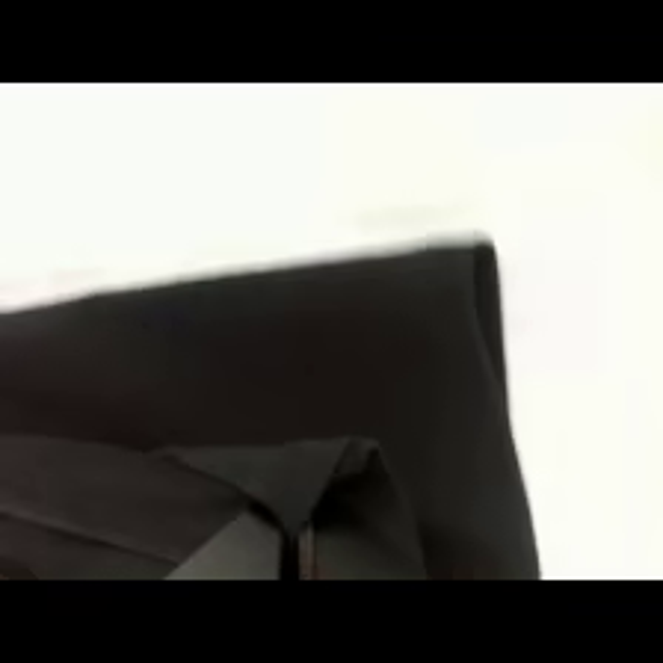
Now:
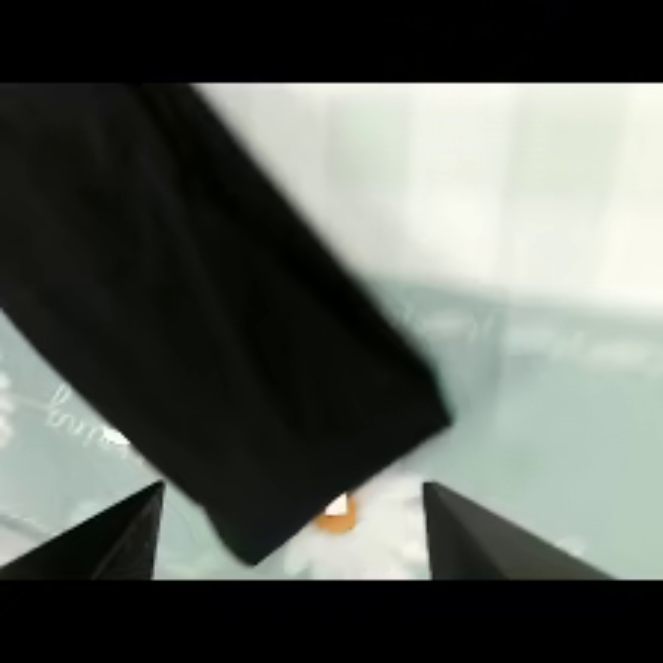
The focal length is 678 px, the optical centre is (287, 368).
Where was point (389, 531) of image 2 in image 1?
out of view
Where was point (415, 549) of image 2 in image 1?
out of view
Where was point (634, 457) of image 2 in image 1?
out of view
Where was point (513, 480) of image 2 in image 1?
out of view
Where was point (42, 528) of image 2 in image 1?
out of view
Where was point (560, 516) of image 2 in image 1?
out of view
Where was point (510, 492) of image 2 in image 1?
out of view
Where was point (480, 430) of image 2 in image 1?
out of view
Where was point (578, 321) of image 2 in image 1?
out of view
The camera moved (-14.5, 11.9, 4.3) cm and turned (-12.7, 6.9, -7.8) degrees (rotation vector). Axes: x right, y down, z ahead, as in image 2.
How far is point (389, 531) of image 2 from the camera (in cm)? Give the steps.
In image 1: out of view, so can't triangulate
Depth ≈ 35.1 cm
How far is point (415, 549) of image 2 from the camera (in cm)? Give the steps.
In image 1: out of view, so can't triangulate
Depth ≈ 34.5 cm
